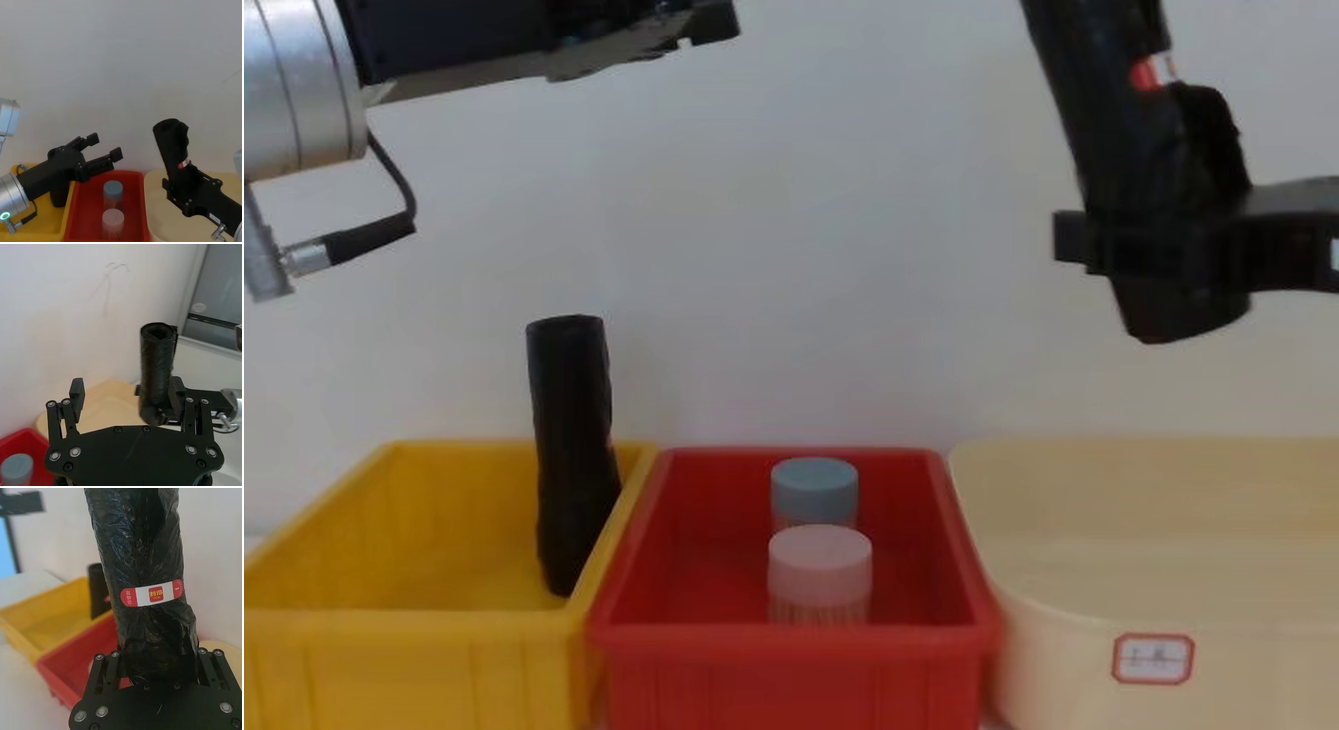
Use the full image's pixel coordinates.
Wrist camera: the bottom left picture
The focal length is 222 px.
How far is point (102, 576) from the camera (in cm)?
44.1
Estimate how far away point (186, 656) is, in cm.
13.1
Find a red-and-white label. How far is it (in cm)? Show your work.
Pixel: (152, 593)
Opposite edges: (121, 599), (183, 588)
Apparent size = sqrt((183 - 121)^2 + (599 - 588)^2) = 63 px
Real size ≈ 3.5 cm
Depth = focal length * real size / apparent size = 222 * 3.5 / 63 = 12.3 cm
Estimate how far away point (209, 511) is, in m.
0.357
